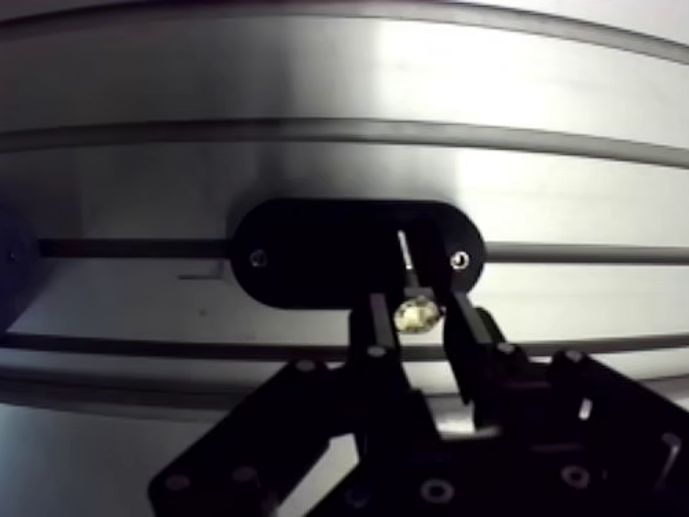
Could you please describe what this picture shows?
A black robotic gripper holds a small object with a pale gold, round end and a thin metallic shaft above a black rounded plate on a silvery, grooved metal surface.

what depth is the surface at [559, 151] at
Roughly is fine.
about 215mm

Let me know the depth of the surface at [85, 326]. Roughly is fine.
about 227mm

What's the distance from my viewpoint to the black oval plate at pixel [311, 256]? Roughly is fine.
about 208mm

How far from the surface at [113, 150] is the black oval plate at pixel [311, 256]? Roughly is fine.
about 93mm

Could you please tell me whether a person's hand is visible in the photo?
No, there isn't one visible.

